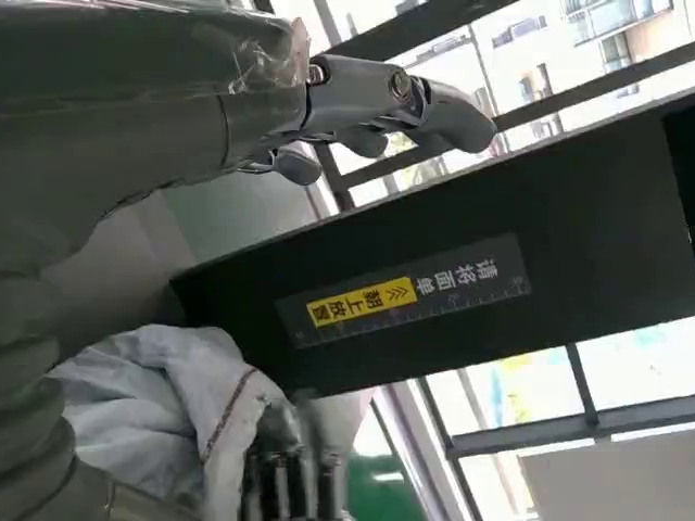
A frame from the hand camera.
[INFO] estimated depth of point (552, 376): 8.1 ft
[INFO] point (365, 169) depth from viewpoint: 8.4 ft
[INFO] point (151, 250) to point (536, 418) straight line: 8.6 ft
[INFO] nearest pick (point (151, 250), point (536, 418)): Point (151, 250)
[INFO] Euclidean distance point (690, 364) to point (365, 169): 6.3 ft
[INFO] point (608, 448) depth (from camera): 7.3 ft
[INFO] point (630, 397) distance from viewpoint: 7.5 ft
[INFO] Euclidean distance point (552, 376) to point (608, 448): 1.4 ft
